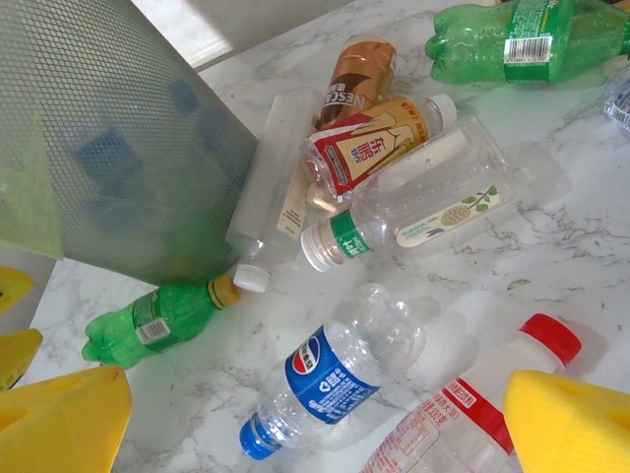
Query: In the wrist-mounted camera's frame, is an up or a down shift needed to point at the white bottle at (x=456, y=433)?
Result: down
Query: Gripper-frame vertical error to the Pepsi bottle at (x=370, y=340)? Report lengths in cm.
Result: 8.5 down
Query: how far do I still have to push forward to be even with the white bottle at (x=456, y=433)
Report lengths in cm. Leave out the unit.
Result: 7.4
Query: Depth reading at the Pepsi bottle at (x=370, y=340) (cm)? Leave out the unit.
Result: 24.0
